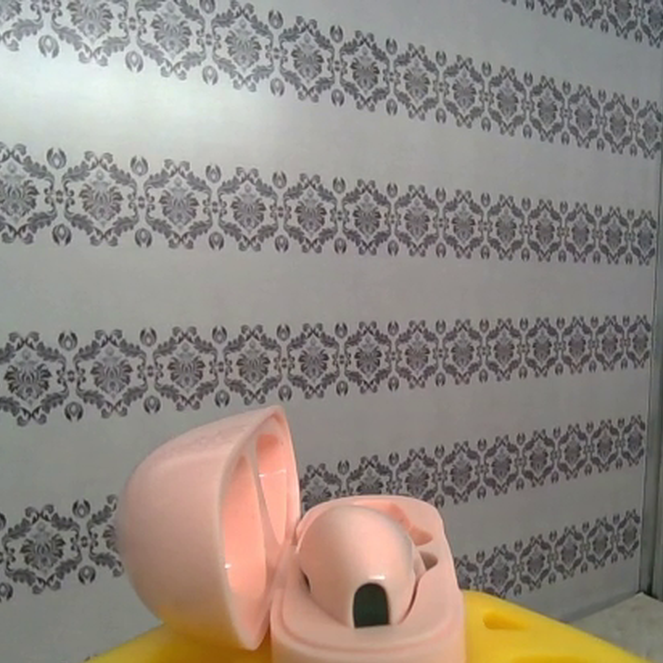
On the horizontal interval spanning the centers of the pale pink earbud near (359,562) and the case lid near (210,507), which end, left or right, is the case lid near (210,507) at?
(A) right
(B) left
(B) left

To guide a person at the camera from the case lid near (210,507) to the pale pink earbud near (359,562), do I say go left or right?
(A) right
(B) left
(A) right

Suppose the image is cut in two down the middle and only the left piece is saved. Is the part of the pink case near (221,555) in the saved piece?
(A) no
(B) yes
(B) yes

